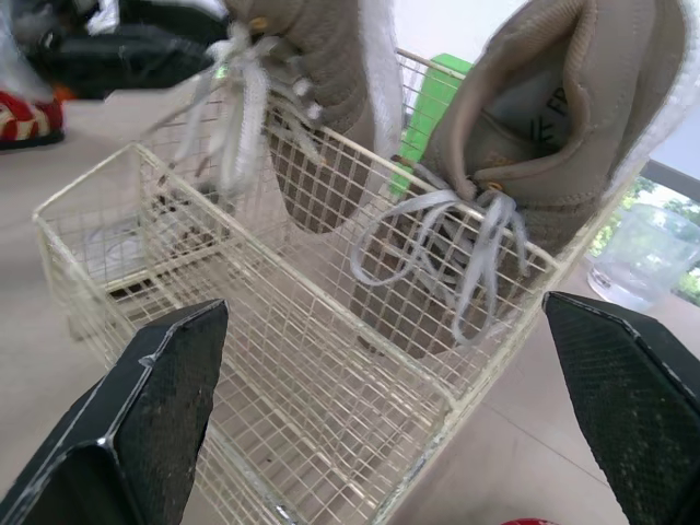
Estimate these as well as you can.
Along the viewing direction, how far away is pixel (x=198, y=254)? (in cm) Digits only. 35.4
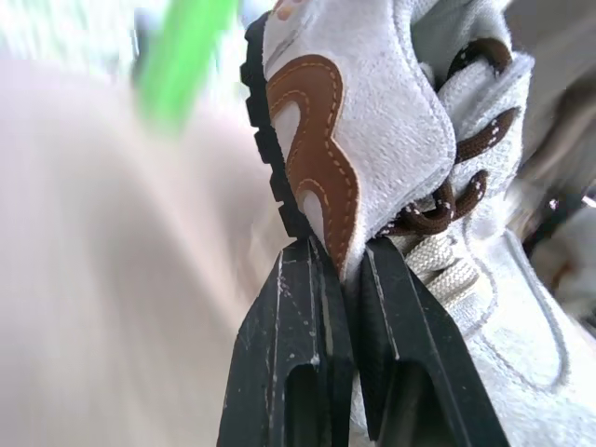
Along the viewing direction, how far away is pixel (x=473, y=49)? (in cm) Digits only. 8.6
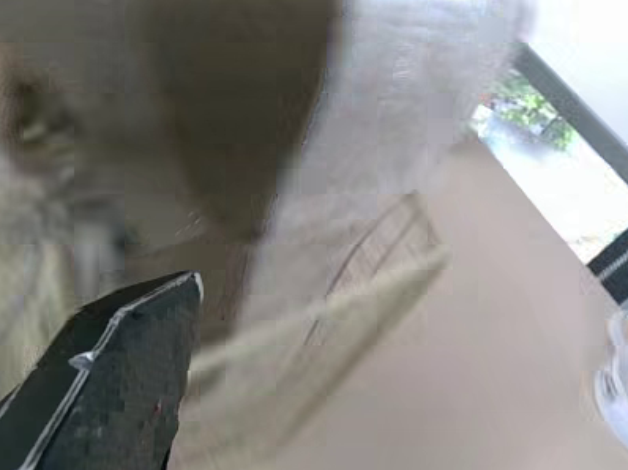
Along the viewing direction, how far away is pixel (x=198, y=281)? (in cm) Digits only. 10.5
